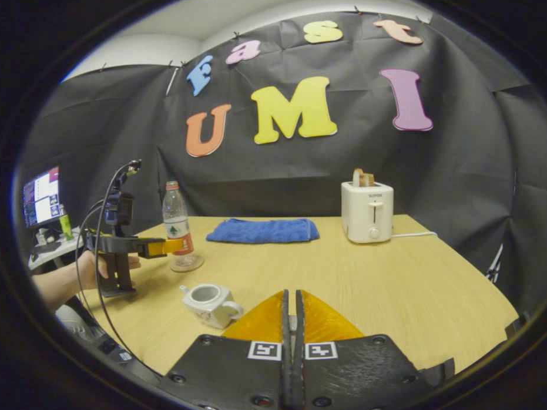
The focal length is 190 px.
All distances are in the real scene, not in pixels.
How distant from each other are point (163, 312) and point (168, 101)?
4.864 ft

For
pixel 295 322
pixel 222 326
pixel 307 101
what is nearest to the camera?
pixel 295 322

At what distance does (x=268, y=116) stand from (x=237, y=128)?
17.2cm

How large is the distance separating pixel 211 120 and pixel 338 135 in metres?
0.68

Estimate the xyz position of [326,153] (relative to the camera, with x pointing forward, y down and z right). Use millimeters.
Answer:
(646, -217, 191)

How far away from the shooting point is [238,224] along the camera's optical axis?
2.185ft

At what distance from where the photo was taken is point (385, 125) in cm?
50.6

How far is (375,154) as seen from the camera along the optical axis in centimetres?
56.0

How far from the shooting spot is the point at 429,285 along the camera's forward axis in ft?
0.70

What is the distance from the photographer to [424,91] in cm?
37.2

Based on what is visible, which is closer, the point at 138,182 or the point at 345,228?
the point at 345,228

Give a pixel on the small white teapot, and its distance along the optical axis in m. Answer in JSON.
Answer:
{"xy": [209, 303], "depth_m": 0.196}

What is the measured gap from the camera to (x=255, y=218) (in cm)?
80.4

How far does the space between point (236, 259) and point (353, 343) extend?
41.3cm

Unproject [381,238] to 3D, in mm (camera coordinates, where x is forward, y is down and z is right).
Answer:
(423, 100, 279)

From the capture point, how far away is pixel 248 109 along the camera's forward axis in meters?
0.77

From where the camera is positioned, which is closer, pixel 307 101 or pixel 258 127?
pixel 307 101

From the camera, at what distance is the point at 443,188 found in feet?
1.51
